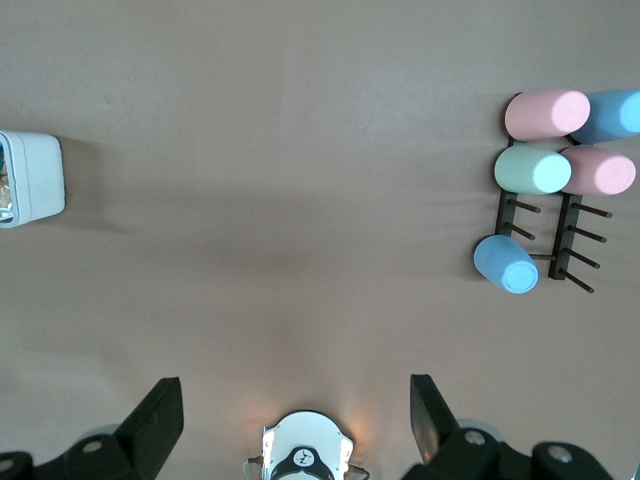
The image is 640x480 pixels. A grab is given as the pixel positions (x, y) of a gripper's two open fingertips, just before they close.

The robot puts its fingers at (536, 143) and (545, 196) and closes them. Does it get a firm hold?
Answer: Yes

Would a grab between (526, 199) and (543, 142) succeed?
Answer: Yes

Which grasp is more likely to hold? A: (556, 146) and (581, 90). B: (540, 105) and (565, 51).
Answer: A

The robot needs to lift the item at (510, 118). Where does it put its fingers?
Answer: [[550, 84], [557, 142]]

